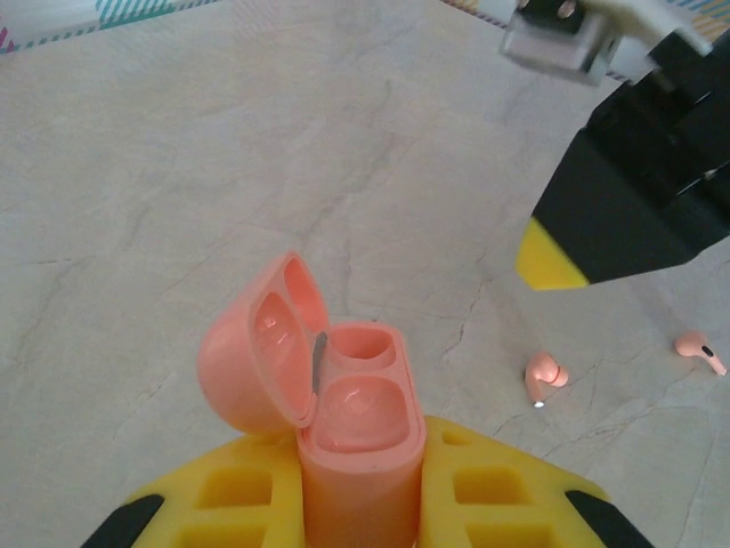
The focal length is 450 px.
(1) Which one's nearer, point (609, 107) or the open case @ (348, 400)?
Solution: the open case @ (348, 400)
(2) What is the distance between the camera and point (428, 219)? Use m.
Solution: 0.335 meters
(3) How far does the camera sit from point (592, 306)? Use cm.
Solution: 30.1 centimeters
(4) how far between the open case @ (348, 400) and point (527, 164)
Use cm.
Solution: 37.0 centimeters
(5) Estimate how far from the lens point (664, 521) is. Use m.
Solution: 0.219 meters
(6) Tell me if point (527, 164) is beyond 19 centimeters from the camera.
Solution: yes
